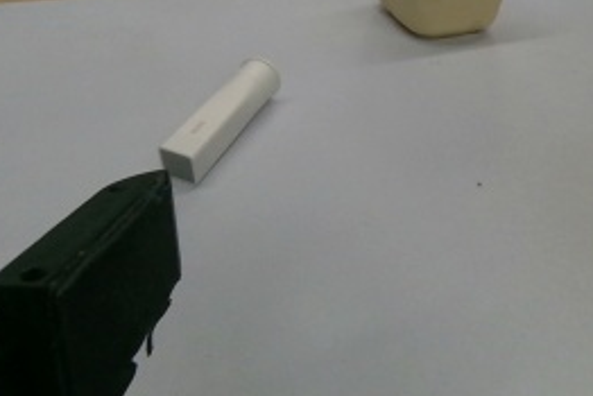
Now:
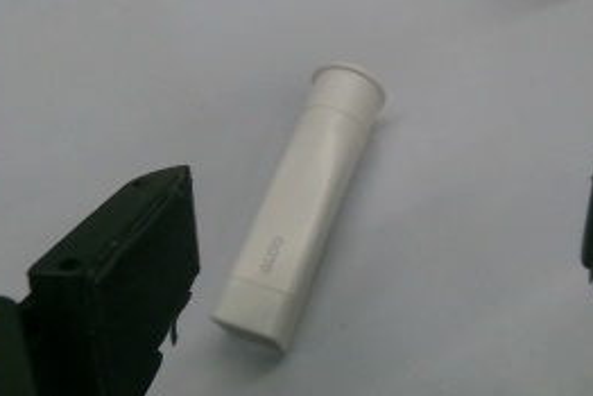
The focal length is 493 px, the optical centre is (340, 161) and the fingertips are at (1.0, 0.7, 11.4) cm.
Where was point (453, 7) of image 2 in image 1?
[337, 57]
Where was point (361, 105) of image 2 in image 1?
[265, 79]
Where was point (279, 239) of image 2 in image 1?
[202, 122]
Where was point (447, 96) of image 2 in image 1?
[321, 94]
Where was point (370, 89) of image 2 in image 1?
[272, 74]
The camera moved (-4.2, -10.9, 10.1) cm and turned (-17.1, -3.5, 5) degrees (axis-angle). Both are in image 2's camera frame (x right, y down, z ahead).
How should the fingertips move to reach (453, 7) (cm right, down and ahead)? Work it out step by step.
Match in image 1: (337, 57)
Lens distortion: small
With the camera's turn undone = (337, 57) rotated by (17.1, 3.5, -5) degrees = (352, -113)
Disparity in y = -113 − 7 = -120 px
Pixels from centre = -113 − 161 = -274 px
Depth = (focal length × move down − pixels from centre × move ahead) / disparity = (493 × (-10.9) − (-274) × 10.1) / (-120) = (-5373.7 − (-2767.4)) / (-120) = -2606.3 / (-120) = 21.7 cm
Right of the camera = (x − centre x) × depth / focal length = (453 − 340) × 21.7 / 493 = 5.0 cm
Down from the camera = (y − centre y) × depth / focal length = (7 − 161) × 21.7 / 493 = -6.8 cm
From the fingertips = (right, down, depth) − fingertips = (5.0, -6.8, 21.7) − (1.0, 0.7, 11.4) = (4.0, -7.5, 10.3) cm
Between the fingers? no
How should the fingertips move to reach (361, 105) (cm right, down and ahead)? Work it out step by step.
Match in image 1: (265, 79)
Lens distortion: small
With the camera's turn undone = (265, 79) rotated by (17.1, 3.5, -5) degrees = (276, -77)
Disparity in y = -77 − 105 = -182 px
Pixels from centre = -77 − 161 = -238 px
Depth = (focal length × move down − pixels from centre × move ahead) / disparity = (493 × (-10.9) − (-238) × 10.1) / (-182) = (-5373.7 − (-2403.8)) / (-182) = -2969.9 / (-182) = 16.3 cm
Right of the camera = (x − centre x) × depth / focal length = (361 − 340) × 16.3 / 493 = 0.7 cm
Down from the camera = (y − centre y) × depth / focal length = (105 − 161) × 16.3 / 493 = -1.9 cm
From the fingertips = (right, down, depth) − fingertips = (0.7, -1.9, 16.3) − (1.0, 0.7, 11.4) = (-0.3, -2.6, 4.9) cm
Between the fingers? no
